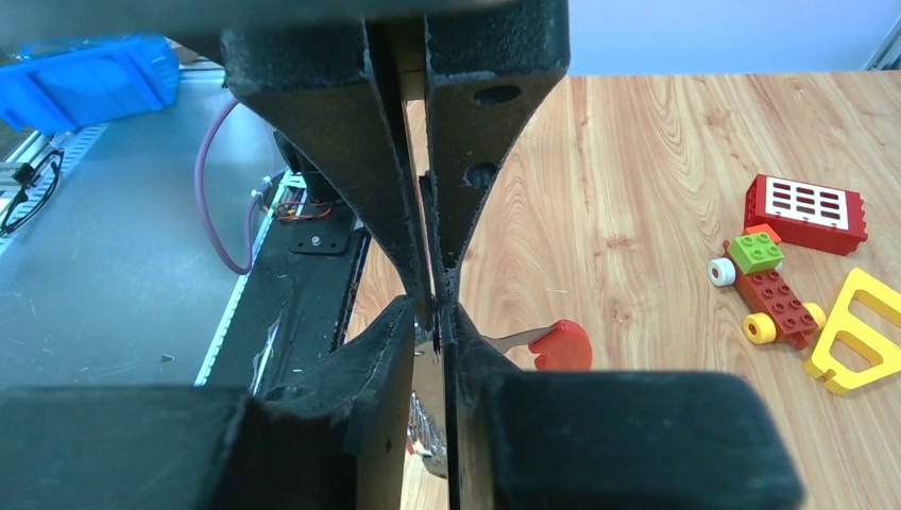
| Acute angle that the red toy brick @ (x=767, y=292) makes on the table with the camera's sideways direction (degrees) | 78° |
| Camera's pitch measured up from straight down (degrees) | 36° |
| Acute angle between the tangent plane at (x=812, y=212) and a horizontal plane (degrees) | 2° |
